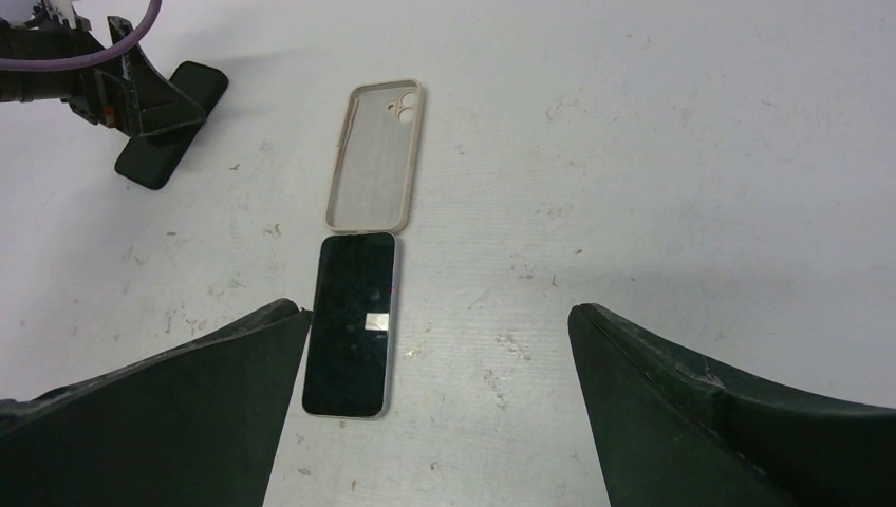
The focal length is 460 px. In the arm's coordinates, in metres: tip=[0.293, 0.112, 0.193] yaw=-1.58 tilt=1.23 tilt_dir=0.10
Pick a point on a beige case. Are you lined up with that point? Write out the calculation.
Beige case: at (368, 206)
Going straight down, the gripper lands at: (518, 365)
Offset right in the picture ≈ -0.123 m
Offset up in the picture ≈ 0.139 m
Picture right, in the arm's axes = (cos(yaw), sin(yaw)) = (cos(-1.58), sin(-1.58)) = (-0.009, -1.000)
Picture up, in the arm's axes = (-sin(yaw), cos(yaw)) = (1.000, -0.009)
Move = offset right × picture right + offset up × picture up = -0.123 × (-0.009, -1.000) + 0.139 × (1.000, -0.009) = (0.140, 0.122) m
New position = tip + move = (0.293, 0.112) + (0.140, 0.122) = (0.433, 0.234) m
Length of the move = √(0.140² + 0.122²) = 0.186 m
Lined up (within 0.02 m)? 0.186 ≥ 0.02, so no
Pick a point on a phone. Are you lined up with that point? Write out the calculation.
Phone: at (353, 321)
Going straight down, the gripper lands at: (518, 365)
Offset right in the picture ≈ -0.127 m
Offset up in the picture ≈ 0.037 m
Picture right, in the arm's axes = (cos(yaw), sin(yaw)) = (cos(-1.58), sin(-1.58)) = (-0.009, -1.000)
Picture up, in the arm's axes = (-sin(yaw), cos(yaw)) = (1.000, -0.009)
Move = offset right × picture right + offset up × picture up = -0.127 × (-0.009, -1.000) + 0.037 × (1.000, -0.009) = (0.038, 0.127) m
New position = tip + move = (0.293, 0.112) + (0.038, 0.127) = (0.331, 0.239) m
Length of the move = √(0.038² + 0.127²) = 0.133 m
Lined up (within 0.02 m)? 0.133 ≥ 0.02, so no
